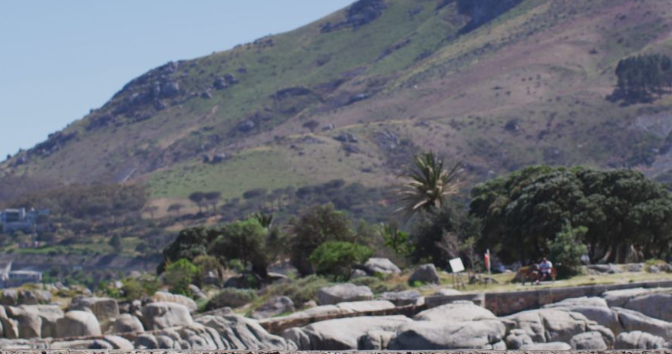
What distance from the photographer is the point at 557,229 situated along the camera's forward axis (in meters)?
49.2

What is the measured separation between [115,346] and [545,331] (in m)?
9.59

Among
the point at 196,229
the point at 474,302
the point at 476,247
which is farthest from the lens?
the point at 196,229

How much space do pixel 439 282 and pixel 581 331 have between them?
49.9ft

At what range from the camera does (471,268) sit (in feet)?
157

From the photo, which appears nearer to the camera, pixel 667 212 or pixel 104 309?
pixel 104 309

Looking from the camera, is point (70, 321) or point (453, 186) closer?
point (70, 321)

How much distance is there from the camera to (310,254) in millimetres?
59100

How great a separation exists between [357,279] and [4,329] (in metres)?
17.1

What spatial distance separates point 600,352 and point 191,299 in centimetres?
3992

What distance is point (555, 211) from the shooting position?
164ft

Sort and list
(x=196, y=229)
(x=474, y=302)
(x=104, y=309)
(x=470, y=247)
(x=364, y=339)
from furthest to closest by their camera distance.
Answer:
(x=196, y=229) → (x=470, y=247) → (x=104, y=309) → (x=474, y=302) → (x=364, y=339)

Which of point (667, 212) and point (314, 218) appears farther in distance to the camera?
point (314, 218)

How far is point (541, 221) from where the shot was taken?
5019 centimetres

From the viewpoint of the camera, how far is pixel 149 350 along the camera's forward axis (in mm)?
5716

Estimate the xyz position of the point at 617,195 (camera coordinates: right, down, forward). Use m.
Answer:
(12.08, 0.78, 51.26)

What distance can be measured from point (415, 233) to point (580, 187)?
39.4 ft

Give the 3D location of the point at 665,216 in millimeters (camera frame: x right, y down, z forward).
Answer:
(13937, 1672, 50437)

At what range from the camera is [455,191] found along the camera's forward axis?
64.5 m

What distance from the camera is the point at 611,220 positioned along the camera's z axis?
50.1 m

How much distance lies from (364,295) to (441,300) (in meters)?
4.13

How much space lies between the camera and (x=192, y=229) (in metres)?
76.0

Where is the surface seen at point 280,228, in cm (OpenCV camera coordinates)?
(-306, 285, 6576)
